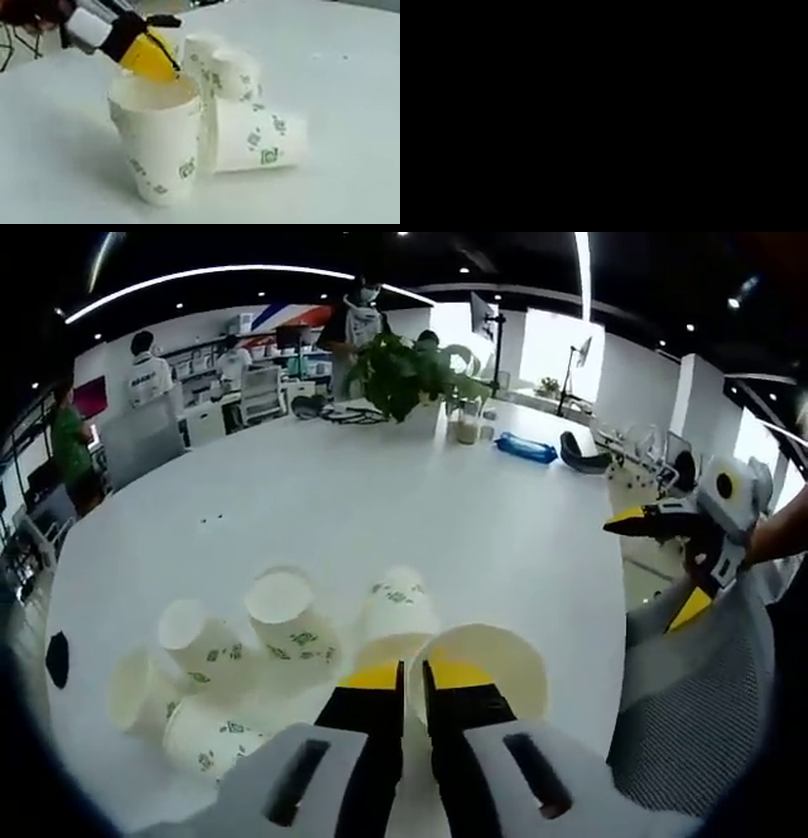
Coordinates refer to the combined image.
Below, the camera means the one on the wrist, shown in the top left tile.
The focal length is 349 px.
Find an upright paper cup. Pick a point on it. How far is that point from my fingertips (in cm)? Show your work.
Where the fingertips would meet: at (280, 216), depth: about 12.8 cm
Upright paper cup: at (156, 134), depth: about 23.5 cm
Ahead = object depth - fingertip depth = 23.5 - 12.8 = 10.7 cm
Right of the fingertips: about -7.7 cm
Down from the fingertips: about -1.4 cm
Straight-line distance = sqrt(ahead^2 + right^2 + down^2) = sqrt(10.7^2 + (-7.7)^2 + (-1.4)^2) = 13.3 cm
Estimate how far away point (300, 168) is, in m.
0.324
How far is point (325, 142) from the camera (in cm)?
36.7
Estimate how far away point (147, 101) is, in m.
0.263
